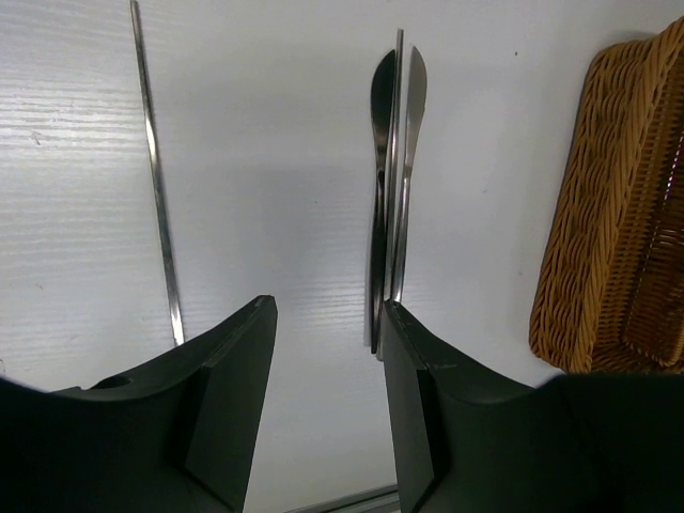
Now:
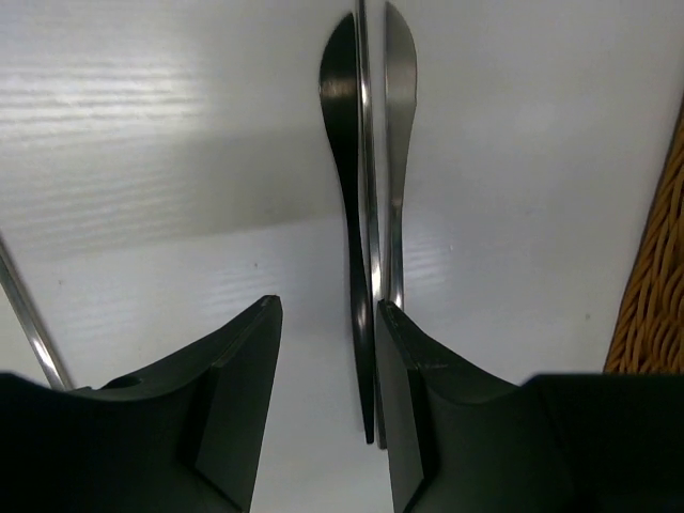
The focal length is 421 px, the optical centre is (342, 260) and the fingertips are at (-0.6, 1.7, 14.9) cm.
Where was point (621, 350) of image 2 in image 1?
[542, 299]
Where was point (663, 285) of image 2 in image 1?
[566, 248]
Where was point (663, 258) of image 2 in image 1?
[566, 229]
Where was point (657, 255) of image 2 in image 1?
[563, 228]
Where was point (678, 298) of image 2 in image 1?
[574, 255]
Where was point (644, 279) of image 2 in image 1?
[555, 246]
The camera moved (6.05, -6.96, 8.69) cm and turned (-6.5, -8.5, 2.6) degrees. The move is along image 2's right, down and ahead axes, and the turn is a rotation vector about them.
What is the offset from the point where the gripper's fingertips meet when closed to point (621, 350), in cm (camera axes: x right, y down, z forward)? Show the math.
Same point in image 1: (542, 299)
Lens distortion: small
Without the rotation = (542, 299) rotated by (6.5, 8.5, -2.6) degrees = (625, 241)
Shift in y = 241 - 350 = -109 px
Pixels from centre = 241 - 260 = -19 px
Depth = (focal length * move down - pixels from centre * move ahead) / shift = (421 * (-6.96) - (-19) * 8.69) / (-109) = (-2930.16 - (-165.11)) / (-109) = -2765.05 / (-109) = 25.4 cm
Right of the camera ~ 17.1 cm
Down from the camera ~ 5.5 cm
Offset = (right, down, depth) - fingertips = (17.1, 5.5, 25.4) - (-0.6, 1.7, 14.9) = (17.7, 3.8, 10.5) cm
Between the fingers? no
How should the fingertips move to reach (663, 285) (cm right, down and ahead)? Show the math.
Same point in image 1: (566, 248)
Lens distortion: small
Without the rotation = (566, 248) rotated by (6.5, 8.5, -2.6) degrees = (655, 183)
Shift in y = 183 - 285 = -102 px
Pixels from centre = 183 - 260 = -77 px
Depth = (focal length * move down - pixels from centre * move ahead) / shift = (421 * (-6.96) - (-77) * 8.69) / (-102) = (-2930.16 - (-669.13)) / (-102) = -2261.03 / (-102) = 22.2 cm
Right of the camera ~ 17.2 cm
Down from the camera ~ 1.4 cm
Offset = (right, down, depth) - fingertips = (17.2, 1.4, 22.2) - (-0.6, 1.7, 14.9) = (17.8, -0.3, 7.3) cm
Between the fingers? no
